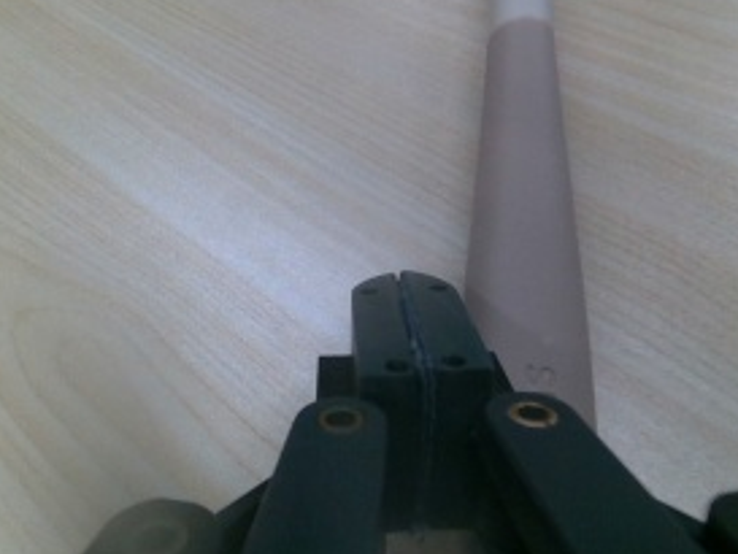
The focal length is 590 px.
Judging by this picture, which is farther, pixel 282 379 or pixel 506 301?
pixel 282 379

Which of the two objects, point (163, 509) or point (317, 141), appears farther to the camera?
point (317, 141)

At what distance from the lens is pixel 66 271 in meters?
0.130

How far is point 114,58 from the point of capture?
6.29 inches

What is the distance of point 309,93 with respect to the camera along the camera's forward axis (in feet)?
0.484

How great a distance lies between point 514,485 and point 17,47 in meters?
0.179

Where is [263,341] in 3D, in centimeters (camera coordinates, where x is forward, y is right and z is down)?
(11.9, -2.2, 1.3)

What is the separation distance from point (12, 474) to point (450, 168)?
110 mm

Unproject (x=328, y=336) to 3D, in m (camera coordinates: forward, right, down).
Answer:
(0.118, -0.008, 0.012)

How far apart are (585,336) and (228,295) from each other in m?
0.071

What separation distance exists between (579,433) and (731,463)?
0.053m

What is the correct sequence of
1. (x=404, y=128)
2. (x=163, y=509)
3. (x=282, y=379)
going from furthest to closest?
1. (x=404, y=128)
2. (x=282, y=379)
3. (x=163, y=509)

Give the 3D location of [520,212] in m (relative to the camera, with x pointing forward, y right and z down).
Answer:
(0.099, 0.025, -0.011)

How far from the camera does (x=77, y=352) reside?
121mm

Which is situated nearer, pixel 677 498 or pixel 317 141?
pixel 677 498

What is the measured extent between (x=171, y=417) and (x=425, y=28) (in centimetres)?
11.4

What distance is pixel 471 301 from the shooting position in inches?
3.78

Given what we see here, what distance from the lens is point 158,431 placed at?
0.112 m

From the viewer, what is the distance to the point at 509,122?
0.120 metres

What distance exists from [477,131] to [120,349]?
93 millimetres

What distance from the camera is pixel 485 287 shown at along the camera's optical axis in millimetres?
95

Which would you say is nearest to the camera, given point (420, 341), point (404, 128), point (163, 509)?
point (163, 509)

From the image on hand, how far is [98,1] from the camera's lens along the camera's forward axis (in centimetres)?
17.1
